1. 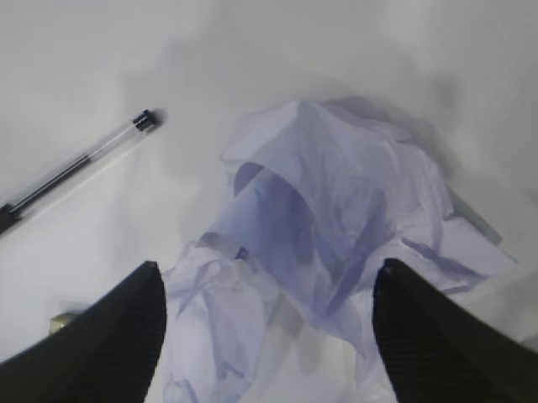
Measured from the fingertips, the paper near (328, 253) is 2 cm away.
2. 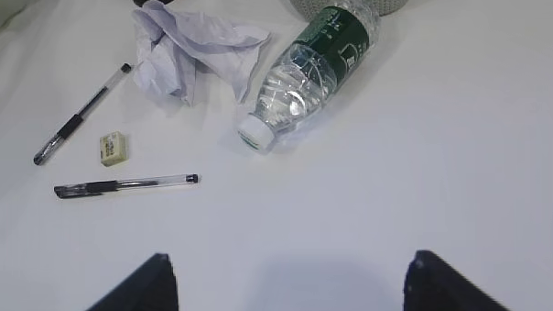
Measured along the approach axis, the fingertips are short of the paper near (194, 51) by 38 cm.
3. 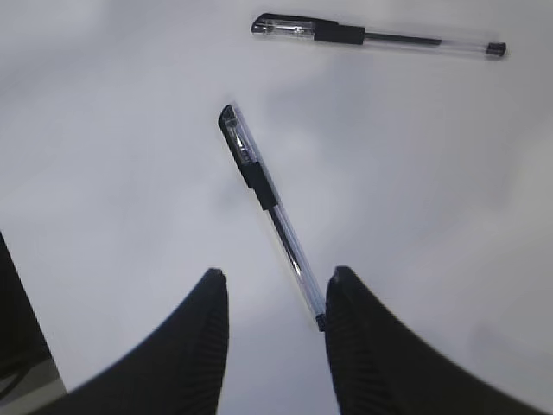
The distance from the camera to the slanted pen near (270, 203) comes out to 26 cm.
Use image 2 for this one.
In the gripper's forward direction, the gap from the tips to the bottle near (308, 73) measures 30 cm.
